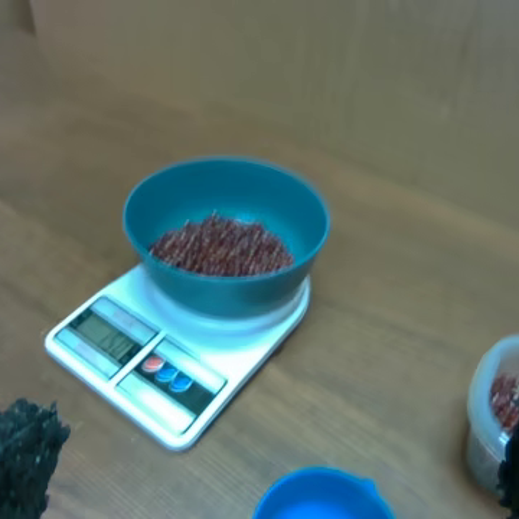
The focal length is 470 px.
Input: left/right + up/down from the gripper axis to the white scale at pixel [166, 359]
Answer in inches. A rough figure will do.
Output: Aligning the claw with the white scale at pixel [166, 359] in the gripper's own frame takes 4 inches to the left and 6 inches down.
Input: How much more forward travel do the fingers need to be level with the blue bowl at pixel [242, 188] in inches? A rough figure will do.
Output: The forward offset of the blue bowl at pixel [242, 188] from the gripper's fingertips along the tool axis is 15 inches.
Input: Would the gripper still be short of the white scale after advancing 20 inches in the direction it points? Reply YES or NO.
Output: NO
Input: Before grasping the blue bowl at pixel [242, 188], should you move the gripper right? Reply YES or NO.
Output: NO
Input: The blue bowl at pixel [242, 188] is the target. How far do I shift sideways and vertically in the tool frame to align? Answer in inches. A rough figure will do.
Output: To center the blue bowl at pixel [242, 188] on the tool axis, the gripper moves 2 inches to the left and 2 inches down.
